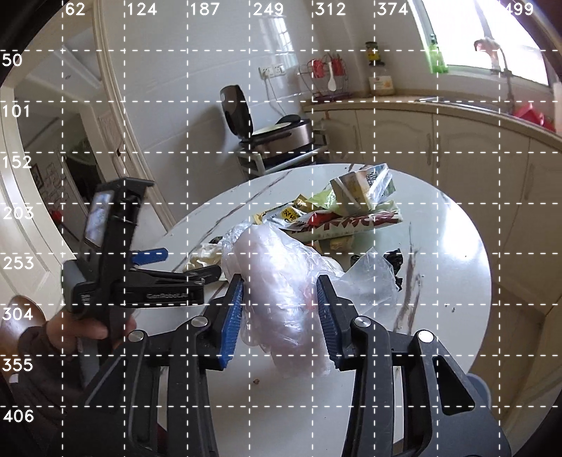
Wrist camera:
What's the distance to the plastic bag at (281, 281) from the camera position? Somewhere near 0.116 m.
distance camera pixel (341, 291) Estimated at 0.131 m.
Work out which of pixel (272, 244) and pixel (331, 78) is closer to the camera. Pixel (272, 244) is closest.
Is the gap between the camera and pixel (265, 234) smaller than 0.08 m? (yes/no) no
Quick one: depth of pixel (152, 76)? Looks like 0.755 m.
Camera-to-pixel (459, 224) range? That's 0.200 m.
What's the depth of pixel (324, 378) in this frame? Pixel (324, 378) sits about 0.128 m away.
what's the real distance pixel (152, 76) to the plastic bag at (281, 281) Roughly 1.197 m.
